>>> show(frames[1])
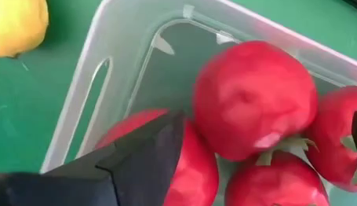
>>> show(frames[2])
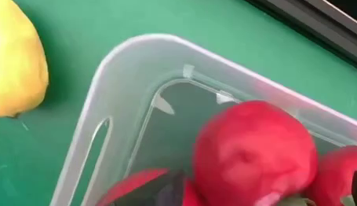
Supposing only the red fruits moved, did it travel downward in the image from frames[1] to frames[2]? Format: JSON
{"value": "yes"}
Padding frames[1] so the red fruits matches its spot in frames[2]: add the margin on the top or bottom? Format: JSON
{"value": "top"}
